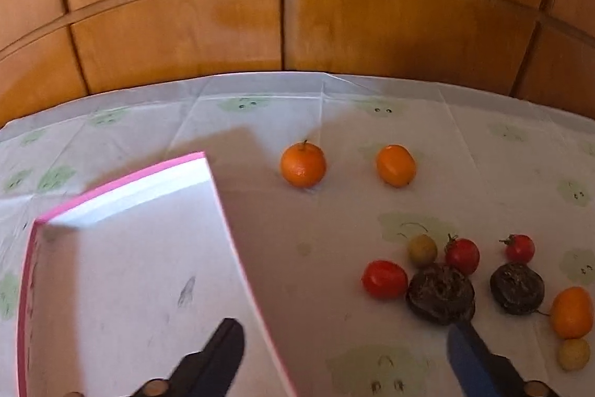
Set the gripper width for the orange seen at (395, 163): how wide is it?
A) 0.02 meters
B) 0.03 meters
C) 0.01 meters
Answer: B
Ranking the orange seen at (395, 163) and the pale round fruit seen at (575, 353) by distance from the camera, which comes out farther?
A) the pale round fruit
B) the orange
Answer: B
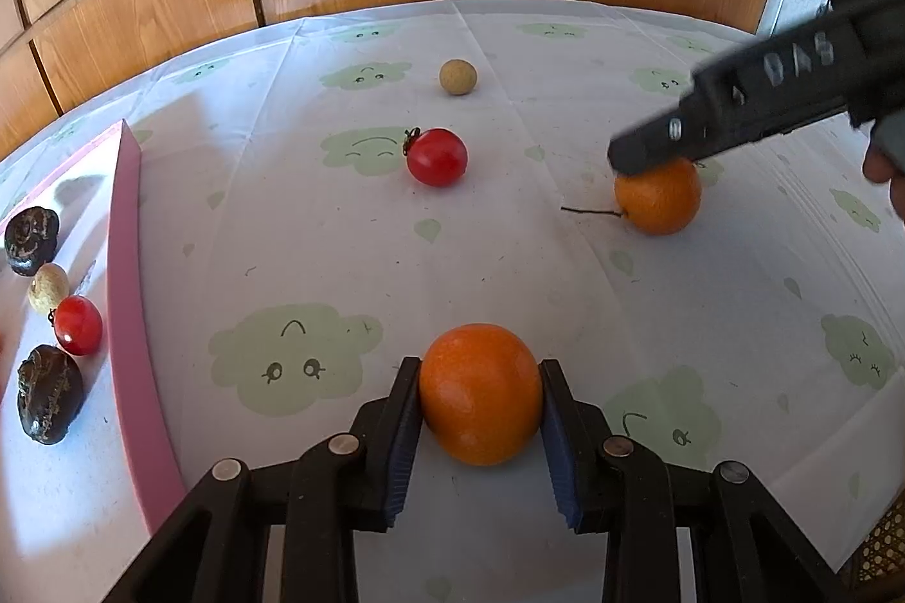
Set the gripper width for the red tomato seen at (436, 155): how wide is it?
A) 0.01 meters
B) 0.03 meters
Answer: B
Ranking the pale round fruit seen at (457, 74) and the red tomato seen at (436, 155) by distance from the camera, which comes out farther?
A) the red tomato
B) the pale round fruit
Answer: B
